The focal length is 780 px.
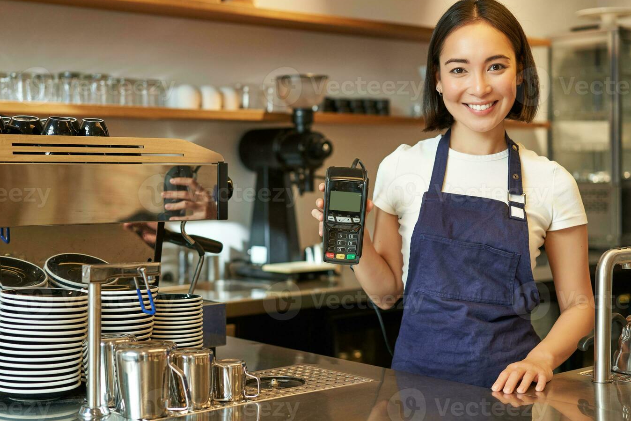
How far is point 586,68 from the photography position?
4379 mm

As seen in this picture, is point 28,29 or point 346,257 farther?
point 28,29

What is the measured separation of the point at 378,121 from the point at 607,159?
1511mm

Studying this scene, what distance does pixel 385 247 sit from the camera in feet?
6.03

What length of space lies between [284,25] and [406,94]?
88 cm

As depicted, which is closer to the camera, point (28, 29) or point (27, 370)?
point (27, 370)

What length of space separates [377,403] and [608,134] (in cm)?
338

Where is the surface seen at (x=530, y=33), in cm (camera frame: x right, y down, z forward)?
(124, -103, 455)

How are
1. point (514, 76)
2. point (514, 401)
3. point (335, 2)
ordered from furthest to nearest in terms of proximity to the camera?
point (335, 2) > point (514, 76) > point (514, 401)

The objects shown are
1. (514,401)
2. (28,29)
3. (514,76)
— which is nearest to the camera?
(514,401)

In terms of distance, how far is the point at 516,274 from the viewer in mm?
1706

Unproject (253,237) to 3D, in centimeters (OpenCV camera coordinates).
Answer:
(-27, 12, 335)

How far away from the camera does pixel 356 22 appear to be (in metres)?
3.44

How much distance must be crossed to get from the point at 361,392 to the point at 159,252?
552mm

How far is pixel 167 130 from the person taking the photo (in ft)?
10.5

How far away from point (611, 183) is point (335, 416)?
3449 mm

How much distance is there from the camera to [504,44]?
1.70m

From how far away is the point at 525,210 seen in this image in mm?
1720

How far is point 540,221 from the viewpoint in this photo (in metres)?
1.72

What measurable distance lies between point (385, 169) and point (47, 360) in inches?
34.7

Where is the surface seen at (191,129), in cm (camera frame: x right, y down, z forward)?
(-52, -34, 328)

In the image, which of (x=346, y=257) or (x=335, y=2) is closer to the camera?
(x=346, y=257)

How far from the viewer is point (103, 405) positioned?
125 cm
